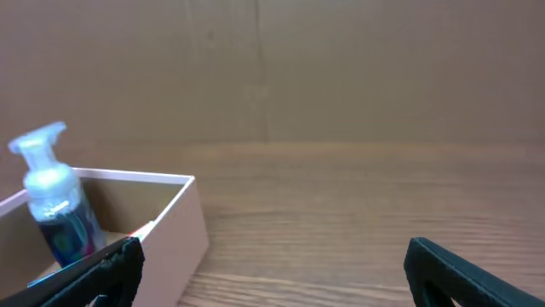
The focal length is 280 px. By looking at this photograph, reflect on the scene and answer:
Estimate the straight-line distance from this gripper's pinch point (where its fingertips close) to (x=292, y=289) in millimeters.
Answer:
226

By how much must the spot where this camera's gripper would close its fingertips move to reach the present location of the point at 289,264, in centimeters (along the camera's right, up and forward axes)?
(2.2, -9.6, 22.7)

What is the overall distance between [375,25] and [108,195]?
520mm

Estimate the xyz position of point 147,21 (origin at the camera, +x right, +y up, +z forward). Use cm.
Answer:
(-24.7, 26.4, 55.4)

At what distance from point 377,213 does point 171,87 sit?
49.0 centimetres

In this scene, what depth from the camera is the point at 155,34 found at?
564mm

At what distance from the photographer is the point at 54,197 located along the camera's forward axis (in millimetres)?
283

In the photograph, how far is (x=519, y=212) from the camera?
0.374 meters

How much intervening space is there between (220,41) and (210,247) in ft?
1.311

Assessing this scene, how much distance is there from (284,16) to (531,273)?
0.511 metres

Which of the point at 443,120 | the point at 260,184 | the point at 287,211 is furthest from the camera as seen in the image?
the point at 443,120

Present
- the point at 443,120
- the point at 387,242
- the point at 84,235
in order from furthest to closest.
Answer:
the point at 443,120 > the point at 387,242 > the point at 84,235

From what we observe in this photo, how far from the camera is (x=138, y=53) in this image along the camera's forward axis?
58.7 cm

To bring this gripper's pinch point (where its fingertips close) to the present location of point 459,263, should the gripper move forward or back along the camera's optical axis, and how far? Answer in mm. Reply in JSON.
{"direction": "back", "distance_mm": 23}

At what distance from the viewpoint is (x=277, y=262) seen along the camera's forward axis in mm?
325

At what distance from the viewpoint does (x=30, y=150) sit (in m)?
0.268

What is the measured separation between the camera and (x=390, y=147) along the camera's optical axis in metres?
0.580

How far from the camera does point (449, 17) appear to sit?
19.11 inches

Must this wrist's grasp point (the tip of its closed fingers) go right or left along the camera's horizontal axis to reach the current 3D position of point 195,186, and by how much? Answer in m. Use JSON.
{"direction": "left", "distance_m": 0.084}

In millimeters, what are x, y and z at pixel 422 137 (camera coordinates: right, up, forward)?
(327, 31, 589)

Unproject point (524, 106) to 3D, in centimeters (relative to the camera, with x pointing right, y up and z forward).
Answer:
(49.6, 9.0, 53.3)

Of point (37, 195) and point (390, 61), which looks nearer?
point (37, 195)

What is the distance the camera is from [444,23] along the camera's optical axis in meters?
0.490

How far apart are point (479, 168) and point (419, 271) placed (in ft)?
1.673

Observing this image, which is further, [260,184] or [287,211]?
[260,184]

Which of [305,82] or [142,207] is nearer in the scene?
[142,207]

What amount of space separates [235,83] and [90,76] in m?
0.338
